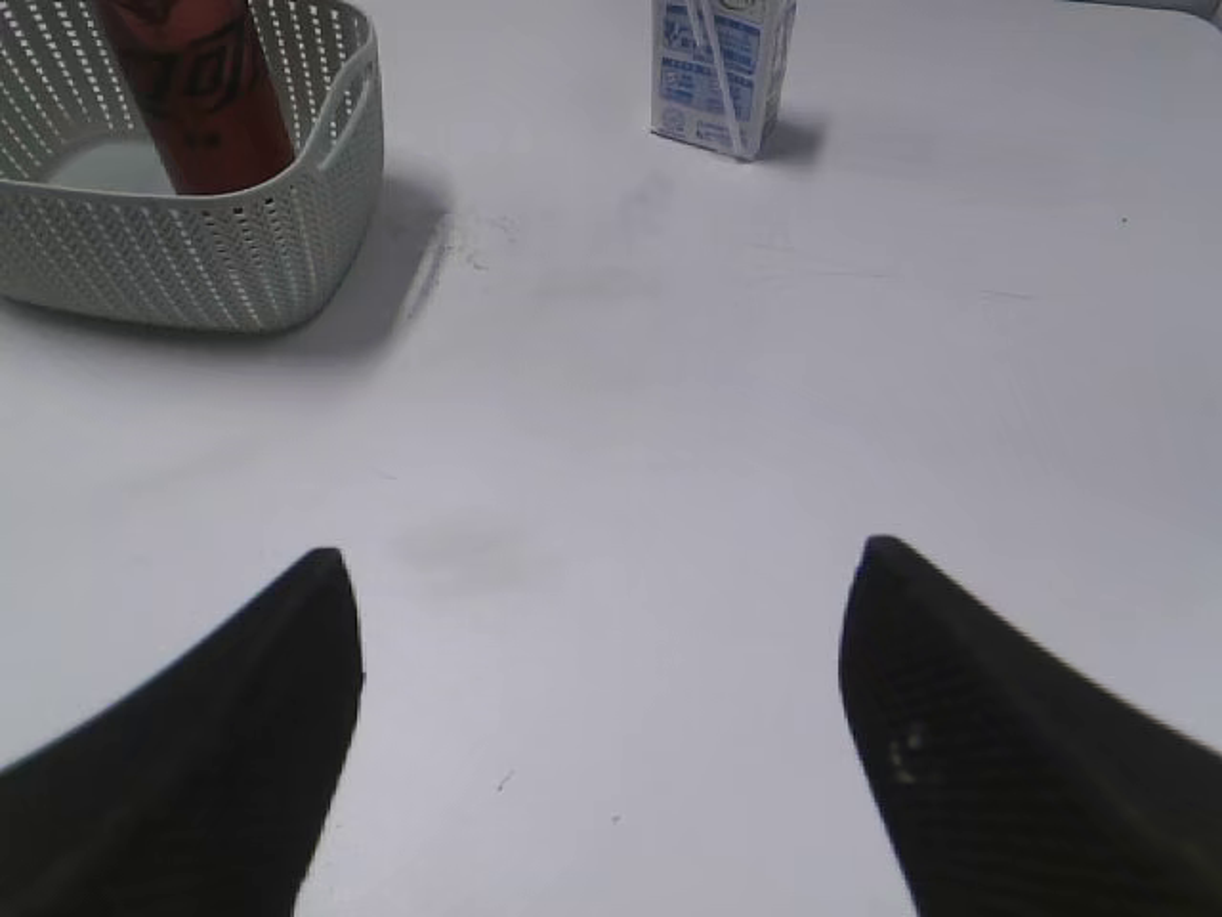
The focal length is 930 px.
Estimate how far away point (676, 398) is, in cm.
39.6
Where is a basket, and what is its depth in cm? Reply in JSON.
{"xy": [212, 237], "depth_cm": 35.1}
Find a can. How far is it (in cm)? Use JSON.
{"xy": [193, 86], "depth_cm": 35.6}
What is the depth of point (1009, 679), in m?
0.087
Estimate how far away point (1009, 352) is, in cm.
41.0
